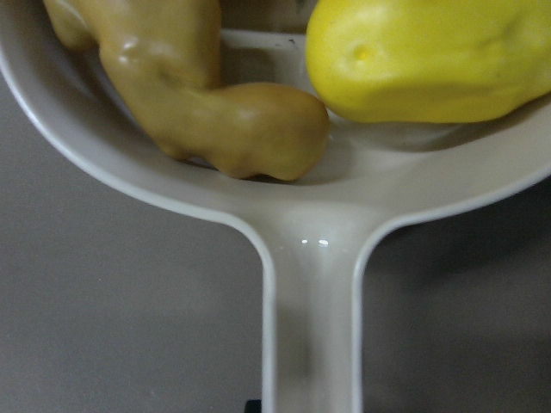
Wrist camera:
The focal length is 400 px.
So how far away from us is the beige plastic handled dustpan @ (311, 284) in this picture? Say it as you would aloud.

Fifteen centimetres.

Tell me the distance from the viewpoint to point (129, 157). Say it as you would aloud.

Fifteen centimetres.

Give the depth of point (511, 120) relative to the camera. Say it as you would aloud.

Fifteen centimetres.

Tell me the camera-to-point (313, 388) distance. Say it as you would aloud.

Fifteen centimetres.

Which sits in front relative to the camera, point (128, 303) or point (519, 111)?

Point (519, 111).

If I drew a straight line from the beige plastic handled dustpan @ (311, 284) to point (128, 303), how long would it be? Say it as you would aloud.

Ten centimetres.

